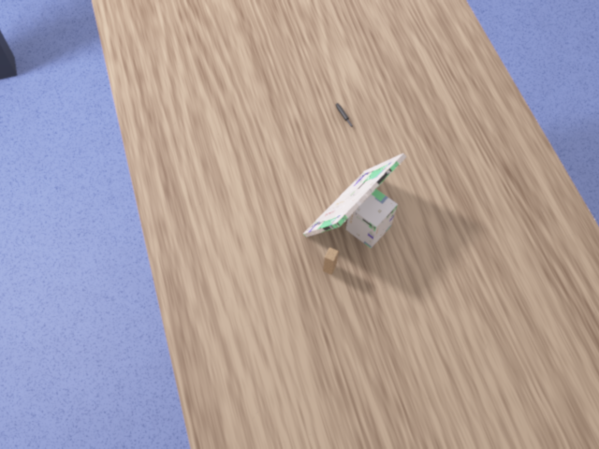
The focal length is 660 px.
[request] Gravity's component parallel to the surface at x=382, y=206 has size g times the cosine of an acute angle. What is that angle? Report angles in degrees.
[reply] 90
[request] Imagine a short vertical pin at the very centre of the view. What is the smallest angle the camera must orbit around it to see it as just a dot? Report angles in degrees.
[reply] 28
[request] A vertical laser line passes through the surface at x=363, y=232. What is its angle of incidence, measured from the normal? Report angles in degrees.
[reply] 90
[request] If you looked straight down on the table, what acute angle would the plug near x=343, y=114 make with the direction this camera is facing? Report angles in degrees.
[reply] 29
